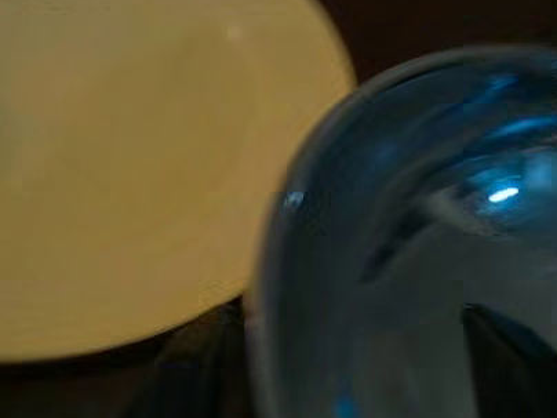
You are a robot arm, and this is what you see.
Q: How far away from the viewer does pixel (206, 403) sit, in millimetres?
A: 78
Q: How far away from the viewer does pixel (229, 119) sit, in millimetres?
A: 194
Q: How far away from the viewer does pixel (29, 153) sit, in millimetres?
A: 176
Q: How far away from the viewer does pixel (128, 224) sit, in millimetres?
A: 165
Q: How far away from the viewer does pixel (451, 106) sit, in millimetres?
A: 174
Q: How far away from the viewer does pixel (146, 13) sit, in millimetres?
A: 220
Q: Find the distance between pixel (146, 13) and pixel (128, 224). Give it in millimetres.
A: 96
Q: So how far away from us is pixel (444, 180) in this picture, in millimetres?
A: 169
